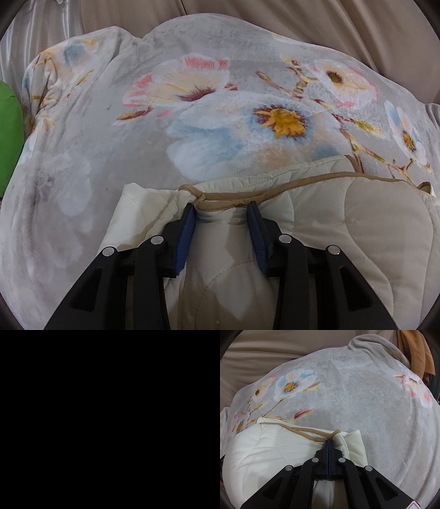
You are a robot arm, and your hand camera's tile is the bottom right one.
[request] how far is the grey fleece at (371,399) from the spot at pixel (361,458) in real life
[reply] Approx. 12 centimetres
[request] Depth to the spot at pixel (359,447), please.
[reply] Approx. 11 centimetres
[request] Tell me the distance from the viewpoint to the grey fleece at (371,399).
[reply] Approx. 16 centimetres
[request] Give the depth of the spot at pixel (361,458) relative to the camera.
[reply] Approx. 10 centimetres
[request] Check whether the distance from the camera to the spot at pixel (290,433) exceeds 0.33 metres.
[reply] No
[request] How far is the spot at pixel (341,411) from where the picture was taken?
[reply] Approx. 16 centimetres
